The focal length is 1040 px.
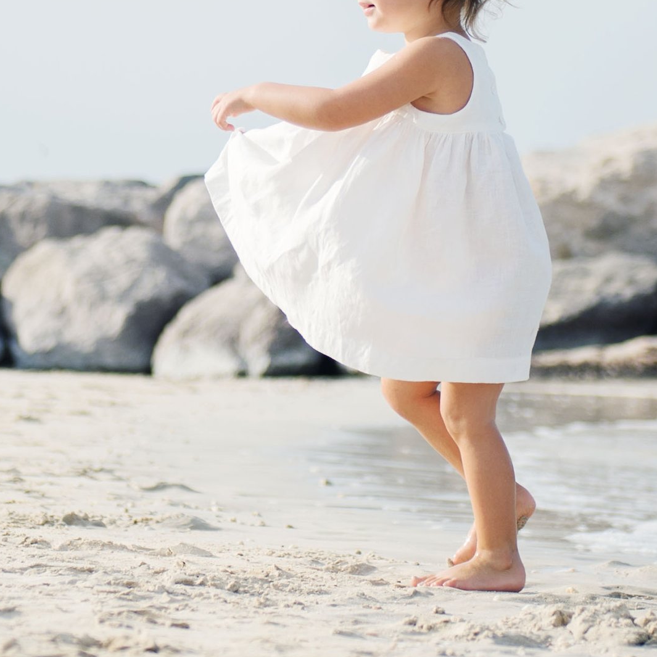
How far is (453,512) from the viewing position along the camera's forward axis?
3827 millimetres

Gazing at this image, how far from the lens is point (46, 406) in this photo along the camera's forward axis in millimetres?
6060

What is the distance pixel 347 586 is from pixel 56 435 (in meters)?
2.82

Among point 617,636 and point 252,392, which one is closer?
point 617,636

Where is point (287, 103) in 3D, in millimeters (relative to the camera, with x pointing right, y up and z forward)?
(-106, 579, 2662)

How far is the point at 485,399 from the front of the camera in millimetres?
2597

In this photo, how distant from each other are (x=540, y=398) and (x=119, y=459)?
5.45 metres

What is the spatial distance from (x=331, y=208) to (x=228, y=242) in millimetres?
10984

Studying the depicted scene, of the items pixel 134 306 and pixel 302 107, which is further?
pixel 134 306

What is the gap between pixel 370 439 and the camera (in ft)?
19.2

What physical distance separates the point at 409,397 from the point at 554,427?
4.33 metres

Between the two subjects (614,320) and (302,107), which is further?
(614,320)

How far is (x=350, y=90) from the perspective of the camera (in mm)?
2560

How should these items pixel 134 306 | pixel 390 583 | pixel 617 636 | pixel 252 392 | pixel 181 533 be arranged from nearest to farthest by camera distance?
pixel 617 636
pixel 390 583
pixel 181 533
pixel 252 392
pixel 134 306

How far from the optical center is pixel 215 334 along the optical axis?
1049cm

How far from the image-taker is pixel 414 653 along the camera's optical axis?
71.6 inches

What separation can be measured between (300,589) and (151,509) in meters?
1.13

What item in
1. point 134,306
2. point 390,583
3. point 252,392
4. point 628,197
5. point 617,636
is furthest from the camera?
point 628,197

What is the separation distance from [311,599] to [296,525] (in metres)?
1.15

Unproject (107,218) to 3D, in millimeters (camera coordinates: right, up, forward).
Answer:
(-2983, 1483, 13975)

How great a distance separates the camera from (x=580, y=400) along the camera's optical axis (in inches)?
353

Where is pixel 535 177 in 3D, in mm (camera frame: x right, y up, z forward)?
(2792, 2034, 14013)

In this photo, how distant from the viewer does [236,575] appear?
229 centimetres
